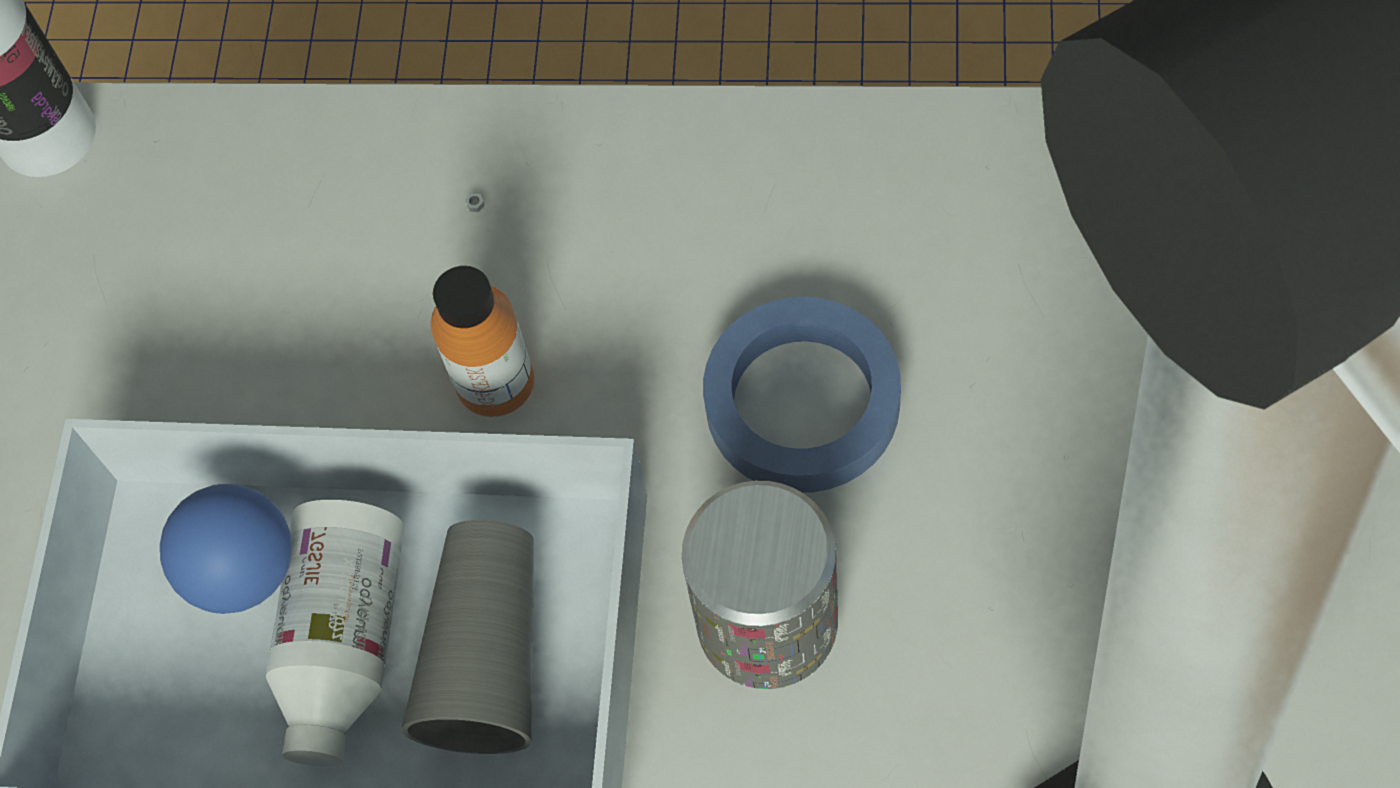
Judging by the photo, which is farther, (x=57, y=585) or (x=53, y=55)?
(x=53, y=55)

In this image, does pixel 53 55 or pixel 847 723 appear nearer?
pixel 847 723

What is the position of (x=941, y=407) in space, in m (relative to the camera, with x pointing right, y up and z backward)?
(0.132, -0.007, -1.122)

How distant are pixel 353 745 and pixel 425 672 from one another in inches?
2.98

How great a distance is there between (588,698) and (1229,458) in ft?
2.040

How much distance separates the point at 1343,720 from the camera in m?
1.033

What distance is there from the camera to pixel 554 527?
1.105m

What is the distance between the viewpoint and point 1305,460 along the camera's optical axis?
0.478 m

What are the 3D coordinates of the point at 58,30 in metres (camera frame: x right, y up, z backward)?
(-0.657, 0.373, -2.099)

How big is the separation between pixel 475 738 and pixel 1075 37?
28.44 inches

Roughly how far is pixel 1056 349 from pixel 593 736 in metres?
0.332

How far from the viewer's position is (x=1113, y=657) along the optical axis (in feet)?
2.101

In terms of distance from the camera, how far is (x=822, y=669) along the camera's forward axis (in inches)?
41.88

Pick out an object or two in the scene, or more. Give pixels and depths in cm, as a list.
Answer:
- bottle [333,623]: 102.9 cm

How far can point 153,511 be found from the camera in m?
1.126

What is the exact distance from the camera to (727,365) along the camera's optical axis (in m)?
1.116

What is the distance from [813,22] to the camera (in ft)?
6.683

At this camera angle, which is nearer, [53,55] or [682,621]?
[682,621]
